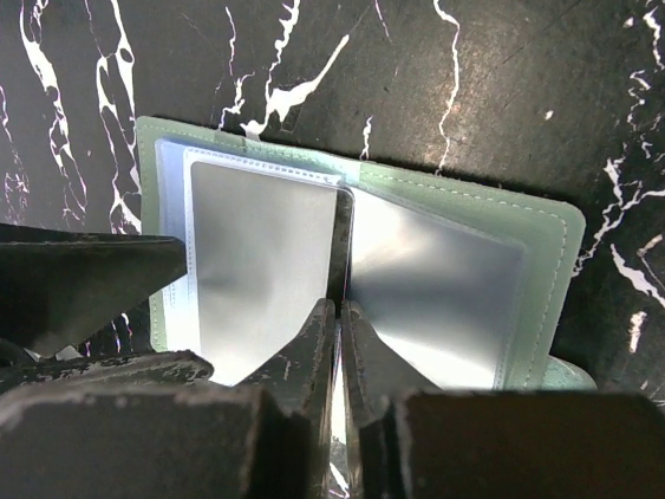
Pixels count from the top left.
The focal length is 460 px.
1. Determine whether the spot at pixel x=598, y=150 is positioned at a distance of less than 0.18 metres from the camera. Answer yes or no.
yes
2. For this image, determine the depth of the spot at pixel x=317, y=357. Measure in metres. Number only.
0.099
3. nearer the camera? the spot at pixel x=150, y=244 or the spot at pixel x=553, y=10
spot at pixel x=553, y=10
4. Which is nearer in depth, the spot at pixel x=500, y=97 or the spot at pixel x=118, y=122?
spot at pixel x=500, y=97
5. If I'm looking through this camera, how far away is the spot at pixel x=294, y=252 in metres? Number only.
0.155
